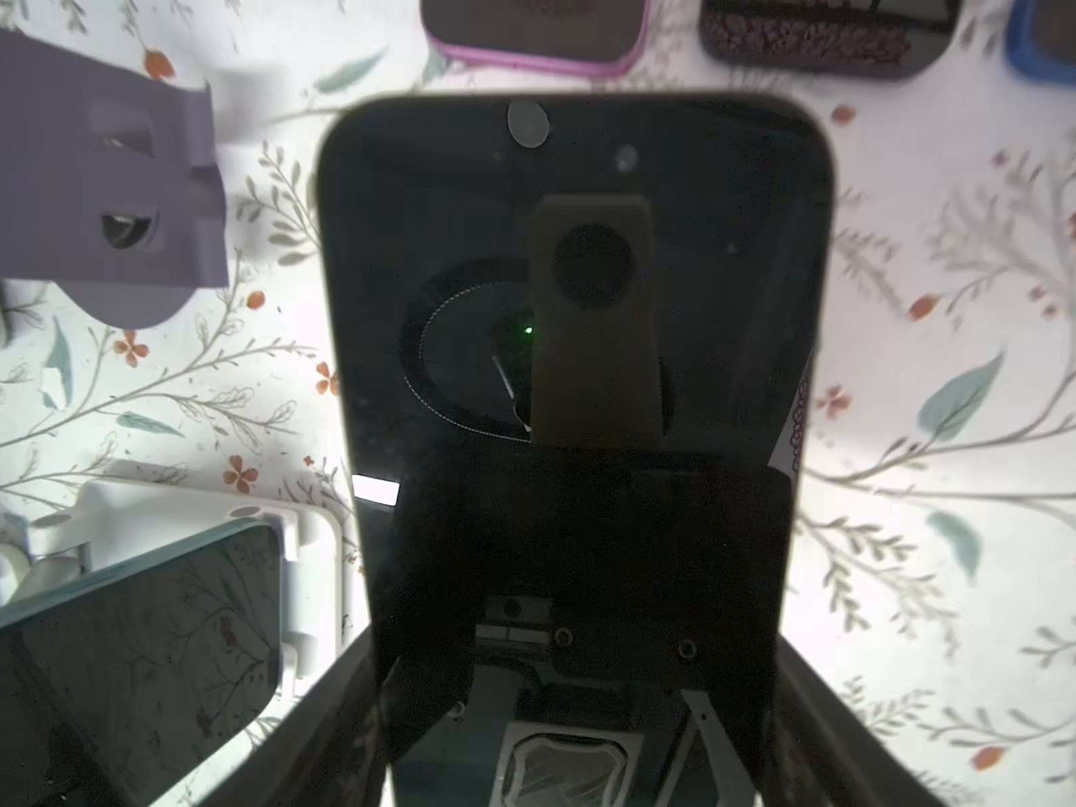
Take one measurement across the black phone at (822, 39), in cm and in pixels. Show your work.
Physical size: about 6.9 cm
Opposite edges: (701, 39), (951, 39)
Size in the image = 951 - 701 = 250 px
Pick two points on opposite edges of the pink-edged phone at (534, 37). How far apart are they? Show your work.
Physical size: about 6.7 cm
Opposite edges: (430, 37), (644, 37)
Size in the image = 644 - 430 = 214 px
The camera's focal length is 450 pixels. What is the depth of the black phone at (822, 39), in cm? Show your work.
Depth = focal length * physical size / size in the image = 450 * 6.9 / 250 = 12.4 cm
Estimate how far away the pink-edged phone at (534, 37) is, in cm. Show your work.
Depth = focal length * physical size / size in the image = 450 * 6.7 / 214 = 14.1 cm
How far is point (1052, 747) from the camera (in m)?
0.157
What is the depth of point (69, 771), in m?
0.113
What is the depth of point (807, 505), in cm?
15.5
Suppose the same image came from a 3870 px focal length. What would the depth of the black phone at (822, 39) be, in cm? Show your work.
Depth = focal length * physical size / size in the image = 3870 * 6.9 / 250 = 106.8 cm
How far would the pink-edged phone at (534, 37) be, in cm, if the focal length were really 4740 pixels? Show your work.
Depth = focal length * physical size / size in the image = 4740 * 6.7 / 214 = 148.4 cm
